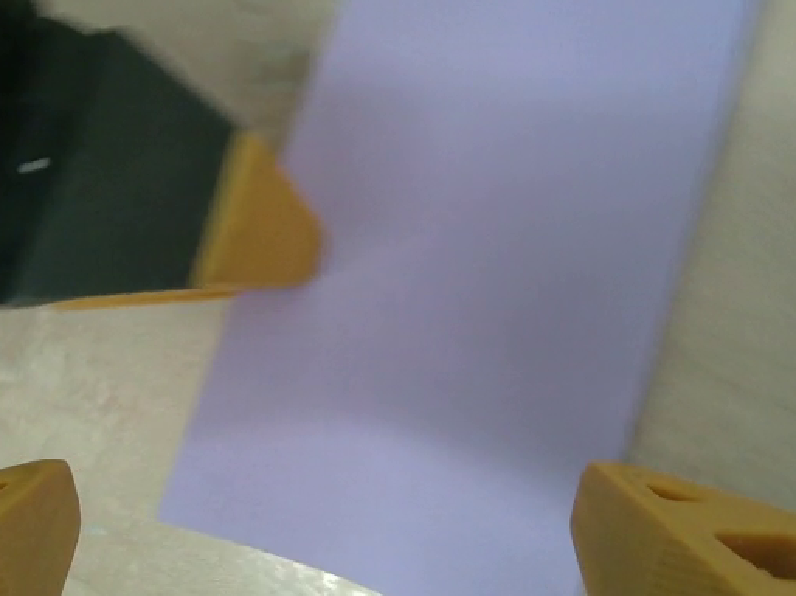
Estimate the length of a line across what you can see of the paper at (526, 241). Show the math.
Actual span ≈ 10.8 cm
Opposite edges: (288, 167), (673, 288)
Apparent span = √((673 − 288)² + (288 − 167)²) = 404 px
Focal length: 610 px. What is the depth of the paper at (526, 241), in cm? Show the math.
Depth = focal length × actual span / apparent span = 610 × 10.8 / 404 = 16.3 cm
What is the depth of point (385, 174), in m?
0.172
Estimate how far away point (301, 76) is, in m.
0.190
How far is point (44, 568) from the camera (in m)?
0.086
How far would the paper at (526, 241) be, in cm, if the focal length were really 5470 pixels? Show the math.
Depth = focal length × actual span / apparent span = 5470 × 10.8 / 404 = 146.2 cm
